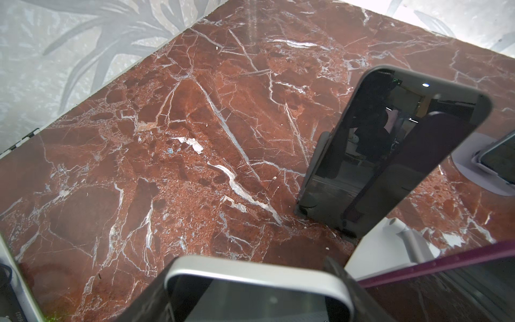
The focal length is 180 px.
### After a horizontal flip of the picture, which one should I tell a viewer is the leftmost, the silver-edged phone near (251, 267) or the black phone near (390, 156)?
The black phone.

### Sweeping the black phone near (390, 156) away from the silver-edged phone near (251, 267) means moving it which way in the image, left or right?
Right.

### In normalised coordinates running from -1 at the right edge to +1 at the left edge, is the white stand near (390, 242)'s horizontal coordinate negative or positive?
Negative.

### Comparing closeness to the camera, which of these claims is a mistake: the silver-edged phone near (251, 267) is nearer or the black phone near (390, 156) is nearer?
The black phone is nearer.

